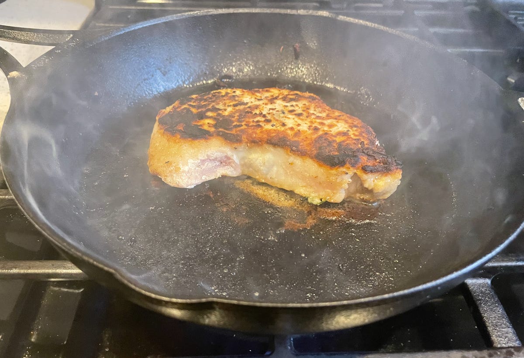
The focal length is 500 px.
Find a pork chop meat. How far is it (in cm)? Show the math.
Position in the image: (271, 144)
Edge pixels: (154, 128), (399, 163)
Apparent size = sqrt((399 - 154)^2 + (163 - 128)^2) = 247 px
Physical size: about 15.0 cm
Depth = focal length * physical size / apparent size = 500 * 15.0 / 247 = 30.4 cm
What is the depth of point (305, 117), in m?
0.320
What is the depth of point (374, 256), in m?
0.270
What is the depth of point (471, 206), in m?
0.288
